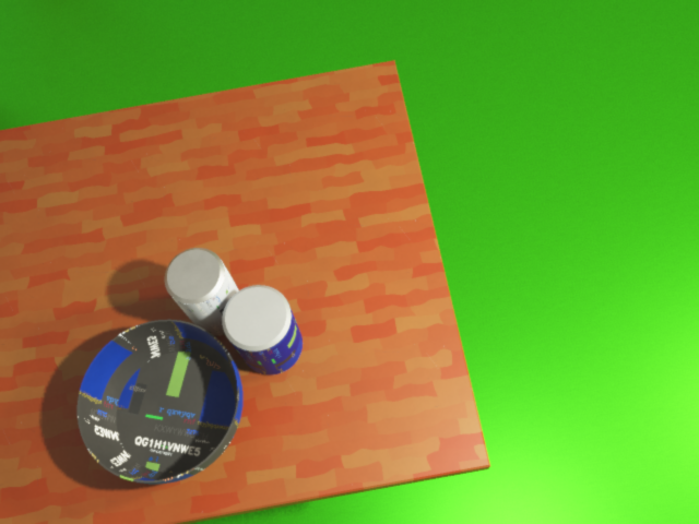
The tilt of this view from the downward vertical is 23 deg.
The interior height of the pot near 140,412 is 6.7 centimetres.
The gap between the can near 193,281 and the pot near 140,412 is 0.8 centimetres.
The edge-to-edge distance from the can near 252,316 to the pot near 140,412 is 0.8 centimetres.
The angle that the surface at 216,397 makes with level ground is 0 deg.
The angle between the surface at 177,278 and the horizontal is 0 deg.
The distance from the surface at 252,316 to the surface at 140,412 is 19.5 centimetres.
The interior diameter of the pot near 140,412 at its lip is 17.2 centimetres.
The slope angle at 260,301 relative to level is 0 deg.
